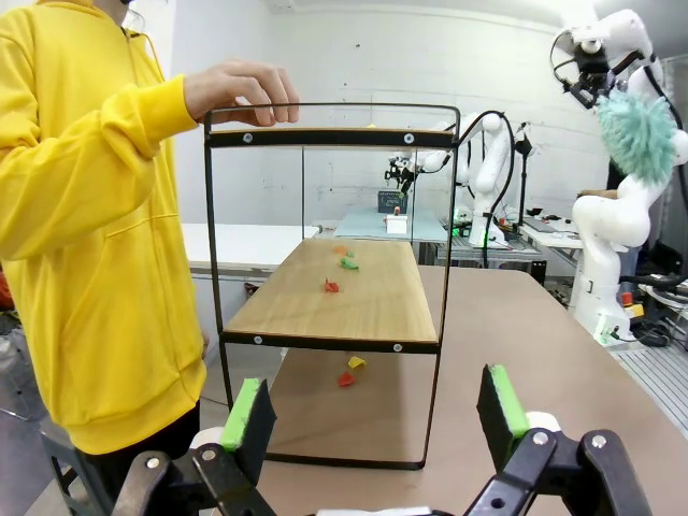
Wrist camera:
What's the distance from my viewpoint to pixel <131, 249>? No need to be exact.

Roughly 45 centimeters.

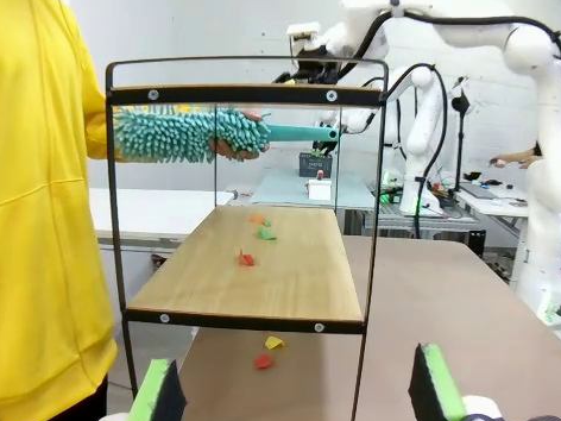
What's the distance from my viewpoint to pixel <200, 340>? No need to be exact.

Roughly 59 centimeters.

